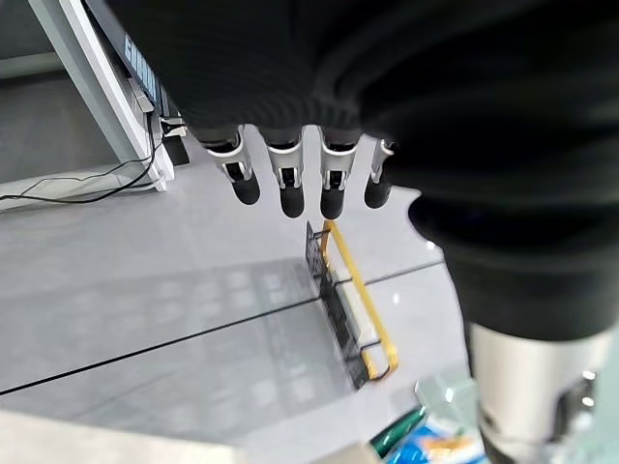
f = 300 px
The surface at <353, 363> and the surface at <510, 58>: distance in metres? 0.475 meters
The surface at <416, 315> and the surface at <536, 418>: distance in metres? 0.501 meters
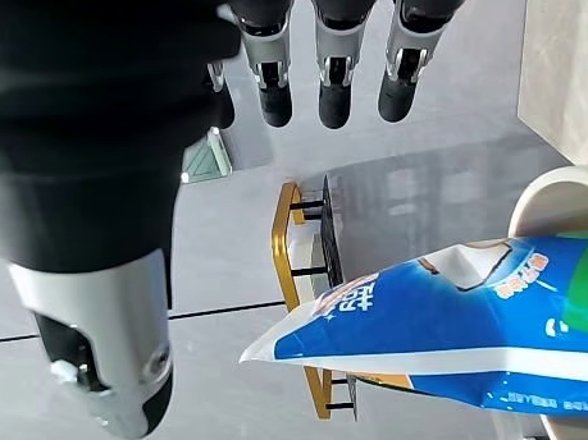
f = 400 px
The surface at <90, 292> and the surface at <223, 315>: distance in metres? 0.524 meters
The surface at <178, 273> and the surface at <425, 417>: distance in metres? 0.451 meters
